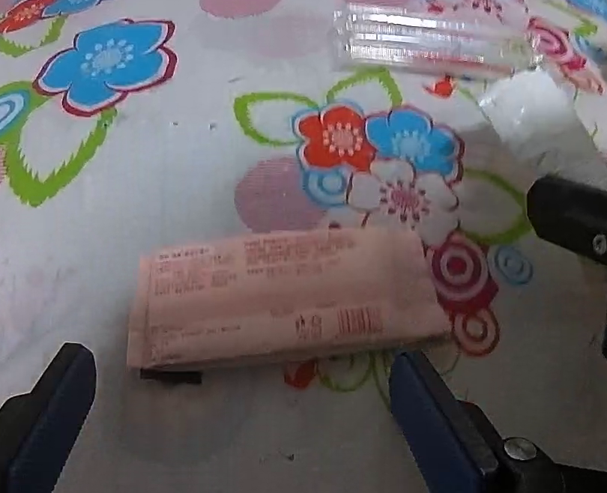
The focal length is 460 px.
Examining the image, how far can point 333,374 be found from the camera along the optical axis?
0.420ft

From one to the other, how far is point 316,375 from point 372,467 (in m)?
0.031

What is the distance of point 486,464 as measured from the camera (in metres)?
0.069

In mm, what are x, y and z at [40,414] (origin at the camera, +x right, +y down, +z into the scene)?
(-48, 32, 72)

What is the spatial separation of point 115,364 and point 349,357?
0.228 ft

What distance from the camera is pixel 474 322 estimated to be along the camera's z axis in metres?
0.136

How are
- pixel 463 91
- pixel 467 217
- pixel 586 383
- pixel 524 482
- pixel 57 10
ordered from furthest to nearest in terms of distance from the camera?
pixel 57 10, pixel 463 91, pixel 467 217, pixel 586 383, pixel 524 482

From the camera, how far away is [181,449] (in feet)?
0.374

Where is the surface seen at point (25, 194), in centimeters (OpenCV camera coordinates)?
(-11.5, -2.1, 16.7)

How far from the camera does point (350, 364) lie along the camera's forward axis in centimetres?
13.0

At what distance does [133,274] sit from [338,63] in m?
0.140

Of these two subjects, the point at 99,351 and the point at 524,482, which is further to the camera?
the point at 99,351

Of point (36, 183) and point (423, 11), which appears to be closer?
point (36, 183)

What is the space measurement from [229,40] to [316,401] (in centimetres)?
18.9

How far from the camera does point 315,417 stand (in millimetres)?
120

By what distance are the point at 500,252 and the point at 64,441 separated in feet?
0.463

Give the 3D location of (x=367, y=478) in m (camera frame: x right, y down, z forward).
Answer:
(0.018, 0.061, 0.110)

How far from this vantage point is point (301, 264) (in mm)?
139

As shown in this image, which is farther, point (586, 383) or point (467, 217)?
point (467, 217)

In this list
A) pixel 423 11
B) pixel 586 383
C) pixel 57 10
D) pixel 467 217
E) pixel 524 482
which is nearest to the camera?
pixel 524 482

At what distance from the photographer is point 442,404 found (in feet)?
0.286

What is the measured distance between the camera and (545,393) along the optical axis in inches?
4.78

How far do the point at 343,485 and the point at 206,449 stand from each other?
38mm
